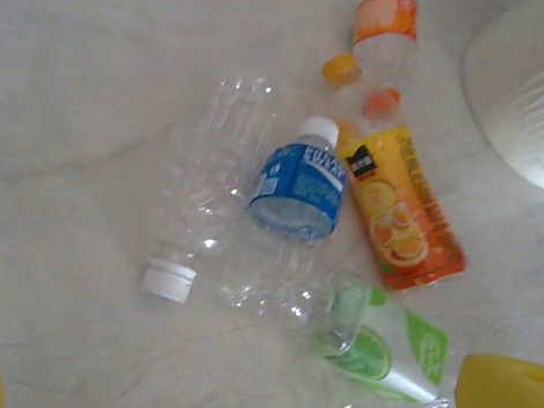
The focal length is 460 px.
[request] which way does the orange-label bottle at pixel <384, 27> need to move to get to the blue-label bottle at pixel <294, 189>? left or right?
[reply] left
[request] Please indicate whether the robot's gripper is to the left or right of the orange juice bottle at pixel <399, 212> in the image.
[reply] left
[request] Would the crushed green-label bottle at pixel <377, 345> need to be moved right to sit directly in line with the unmoving gripper?
[reply] no
[request] moving the gripper 3 inches forward: do the fingertips end up past the crushed green-label bottle at pixel <377, 345>?
[reply] no
